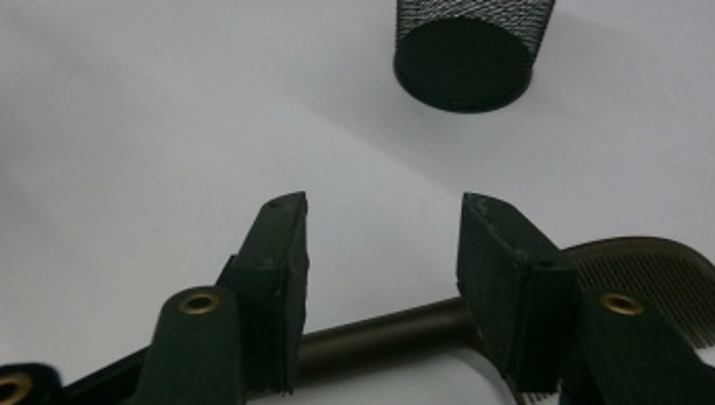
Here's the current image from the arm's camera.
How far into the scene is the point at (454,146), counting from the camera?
about 9.5 in
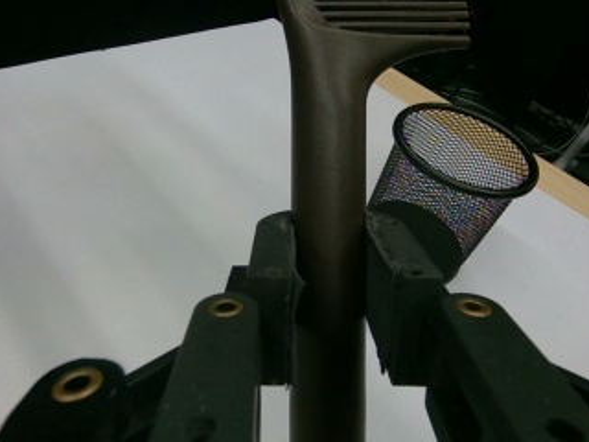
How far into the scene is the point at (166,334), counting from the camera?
about 9.2 in
